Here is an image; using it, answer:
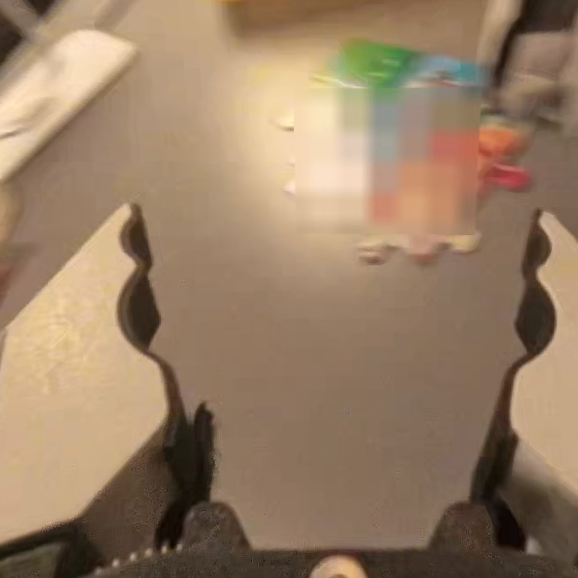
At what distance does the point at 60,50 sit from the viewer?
2.031 feet

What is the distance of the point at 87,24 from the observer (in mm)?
639

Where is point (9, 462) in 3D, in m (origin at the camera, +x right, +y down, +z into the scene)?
(-0.036, 0.023, 0.073)

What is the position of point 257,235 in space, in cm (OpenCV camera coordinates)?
(-1.7, -3.5, 31.4)

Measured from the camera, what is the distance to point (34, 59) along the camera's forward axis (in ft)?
2.176

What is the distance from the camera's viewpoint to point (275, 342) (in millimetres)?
270

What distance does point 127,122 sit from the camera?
1.523 ft

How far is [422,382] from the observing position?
0.220 meters

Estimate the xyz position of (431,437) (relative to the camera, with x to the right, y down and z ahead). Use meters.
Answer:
(0.063, 0.062, 0.208)

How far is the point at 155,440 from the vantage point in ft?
0.240

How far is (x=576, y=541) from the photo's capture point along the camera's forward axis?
0.062 metres

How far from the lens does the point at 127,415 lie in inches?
3.03
